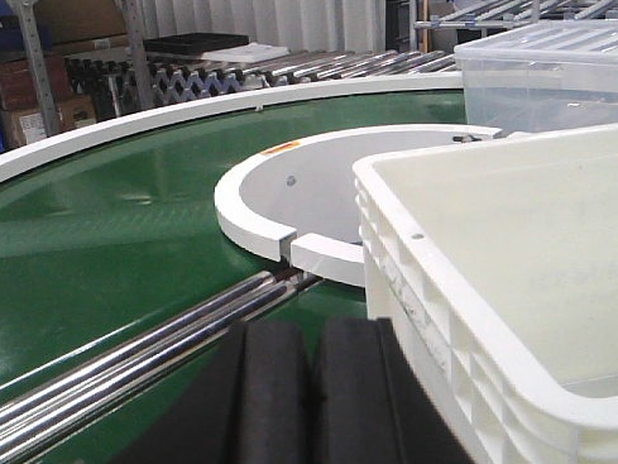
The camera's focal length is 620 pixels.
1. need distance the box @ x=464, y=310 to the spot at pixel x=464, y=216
21 cm.
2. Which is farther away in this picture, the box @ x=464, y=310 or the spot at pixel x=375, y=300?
The spot at pixel x=375, y=300.
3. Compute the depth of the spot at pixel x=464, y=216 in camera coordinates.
46 cm.
